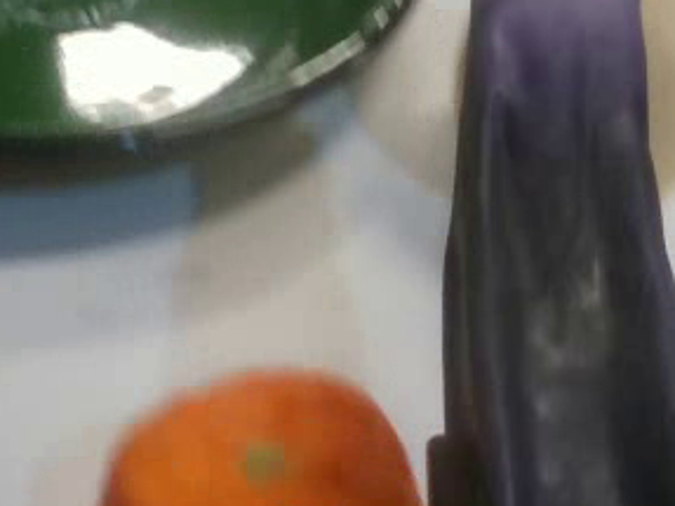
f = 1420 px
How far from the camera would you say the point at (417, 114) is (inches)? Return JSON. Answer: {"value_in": 15.6}
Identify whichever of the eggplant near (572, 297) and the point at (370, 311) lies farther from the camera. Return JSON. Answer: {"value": "point at (370, 311)"}
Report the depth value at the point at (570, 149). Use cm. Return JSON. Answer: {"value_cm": 18.0}
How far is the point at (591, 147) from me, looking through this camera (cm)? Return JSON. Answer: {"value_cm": 18.0}
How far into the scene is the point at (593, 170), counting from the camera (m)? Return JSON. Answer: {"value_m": 0.180}
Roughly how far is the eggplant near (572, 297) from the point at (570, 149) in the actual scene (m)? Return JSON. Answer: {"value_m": 0.019}
